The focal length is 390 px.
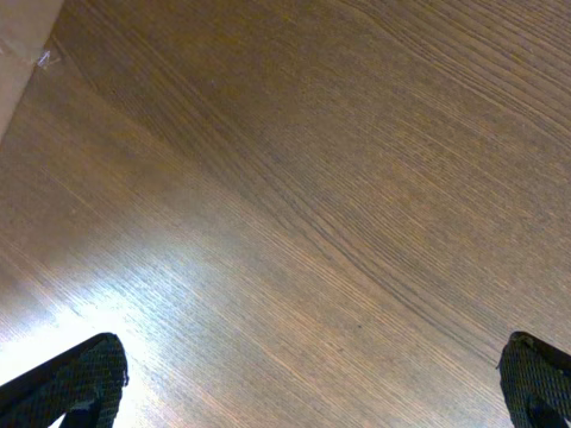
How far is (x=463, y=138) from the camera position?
0.280 meters

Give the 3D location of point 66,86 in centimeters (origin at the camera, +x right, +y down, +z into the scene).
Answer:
(-21.4, -12.5, 39.5)

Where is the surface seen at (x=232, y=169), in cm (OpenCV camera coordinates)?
(-4.5, -3.9, 34.2)

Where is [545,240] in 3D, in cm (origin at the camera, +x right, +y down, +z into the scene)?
(19.0, 2.0, 26.6)

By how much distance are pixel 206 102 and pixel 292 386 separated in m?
0.261

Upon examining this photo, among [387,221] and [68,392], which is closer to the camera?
[68,392]

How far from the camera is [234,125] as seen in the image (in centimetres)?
33.9

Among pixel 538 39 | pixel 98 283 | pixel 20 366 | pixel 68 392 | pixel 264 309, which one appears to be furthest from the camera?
pixel 20 366

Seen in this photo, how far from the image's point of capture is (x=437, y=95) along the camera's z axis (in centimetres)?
28.4

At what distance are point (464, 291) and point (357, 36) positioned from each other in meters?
0.217

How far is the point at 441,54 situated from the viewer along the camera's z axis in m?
0.281

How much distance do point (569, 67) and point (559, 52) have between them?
1.2 cm

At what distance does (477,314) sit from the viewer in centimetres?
28.4

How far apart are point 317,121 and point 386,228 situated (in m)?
0.103

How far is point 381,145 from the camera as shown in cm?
30.0

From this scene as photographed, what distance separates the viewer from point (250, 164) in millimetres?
337

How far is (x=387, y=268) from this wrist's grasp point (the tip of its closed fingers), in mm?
223

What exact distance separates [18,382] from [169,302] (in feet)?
1.022

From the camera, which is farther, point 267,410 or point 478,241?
point 267,410

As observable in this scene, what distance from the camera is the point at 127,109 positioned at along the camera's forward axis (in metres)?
0.373

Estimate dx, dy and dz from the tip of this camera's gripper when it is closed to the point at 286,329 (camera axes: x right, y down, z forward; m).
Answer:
(-0.006, 0.067, 0.242)

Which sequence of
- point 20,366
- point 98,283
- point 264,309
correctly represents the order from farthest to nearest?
point 20,366 > point 98,283 > point 264,309

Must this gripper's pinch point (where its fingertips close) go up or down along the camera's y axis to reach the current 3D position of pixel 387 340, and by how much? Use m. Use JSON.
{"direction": "down", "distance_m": 0.069}

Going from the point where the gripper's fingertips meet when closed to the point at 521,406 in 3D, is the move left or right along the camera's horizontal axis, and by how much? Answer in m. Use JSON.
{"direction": "right", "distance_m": 0.046}

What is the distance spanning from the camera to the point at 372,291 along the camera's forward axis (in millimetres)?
309

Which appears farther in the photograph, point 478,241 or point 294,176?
point 294,176
